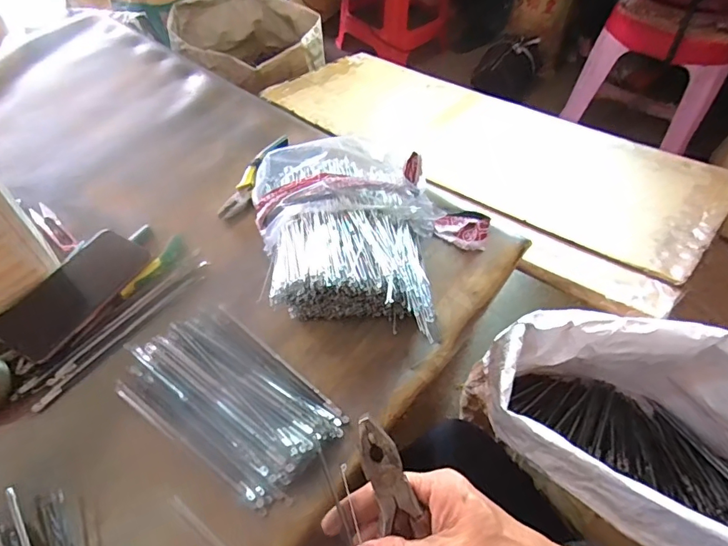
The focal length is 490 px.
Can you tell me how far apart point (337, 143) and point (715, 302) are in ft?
4.826

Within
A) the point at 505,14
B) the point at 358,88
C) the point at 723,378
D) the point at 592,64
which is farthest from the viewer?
the point at 505,14

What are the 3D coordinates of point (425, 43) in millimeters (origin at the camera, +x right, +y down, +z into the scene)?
(257, -952, 2023)

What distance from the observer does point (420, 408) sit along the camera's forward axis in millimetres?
1144

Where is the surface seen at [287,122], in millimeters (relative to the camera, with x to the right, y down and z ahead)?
(-116, -229, 739)

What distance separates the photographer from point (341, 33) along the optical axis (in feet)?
6.615

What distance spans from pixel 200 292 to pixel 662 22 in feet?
4.426

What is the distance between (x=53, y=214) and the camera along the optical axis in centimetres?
60.5

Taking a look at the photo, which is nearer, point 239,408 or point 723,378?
point 239,408

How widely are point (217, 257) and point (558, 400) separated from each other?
587mm

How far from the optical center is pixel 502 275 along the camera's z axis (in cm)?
55.4

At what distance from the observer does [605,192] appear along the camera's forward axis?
40.53 inches

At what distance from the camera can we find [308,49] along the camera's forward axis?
120.4 cm

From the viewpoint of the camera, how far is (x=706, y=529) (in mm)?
443

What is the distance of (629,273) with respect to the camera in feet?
2.322

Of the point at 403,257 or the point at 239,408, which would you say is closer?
the point at 239,408

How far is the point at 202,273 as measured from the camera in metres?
0.551

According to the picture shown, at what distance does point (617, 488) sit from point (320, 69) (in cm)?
111.0

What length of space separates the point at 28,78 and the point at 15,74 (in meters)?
0.025

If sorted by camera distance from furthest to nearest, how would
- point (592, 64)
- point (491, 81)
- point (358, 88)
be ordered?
1. point (491, 81)
2. point (592, 64)
3. point (358, 88)

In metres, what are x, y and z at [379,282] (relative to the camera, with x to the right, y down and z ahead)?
(0.015, 0.009, 0.467)

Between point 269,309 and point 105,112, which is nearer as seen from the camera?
point 269,309

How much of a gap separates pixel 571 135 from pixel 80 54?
94.1cm
